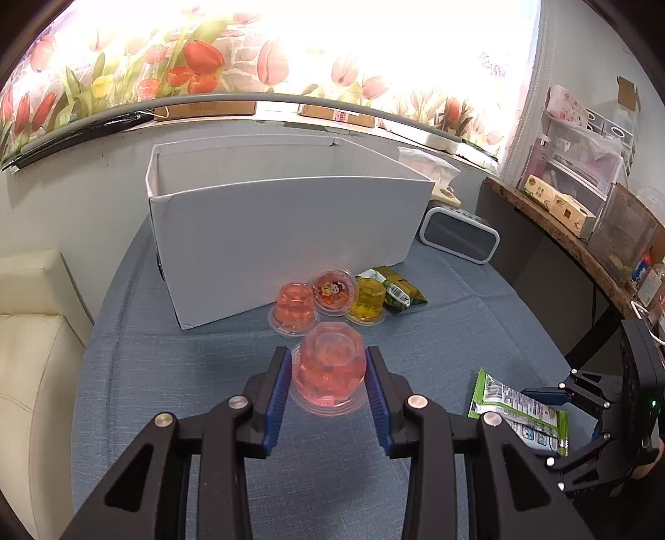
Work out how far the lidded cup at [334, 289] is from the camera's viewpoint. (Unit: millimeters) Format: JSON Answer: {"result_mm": 232}
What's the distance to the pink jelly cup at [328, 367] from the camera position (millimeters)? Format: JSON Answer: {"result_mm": 105}
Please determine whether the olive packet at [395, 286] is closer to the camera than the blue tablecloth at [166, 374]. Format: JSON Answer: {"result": false}
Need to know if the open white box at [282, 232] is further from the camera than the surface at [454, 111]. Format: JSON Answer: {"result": false}
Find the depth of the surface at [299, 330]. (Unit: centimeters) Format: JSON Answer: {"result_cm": 21.7}
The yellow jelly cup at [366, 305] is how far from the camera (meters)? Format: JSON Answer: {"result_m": 0.240}
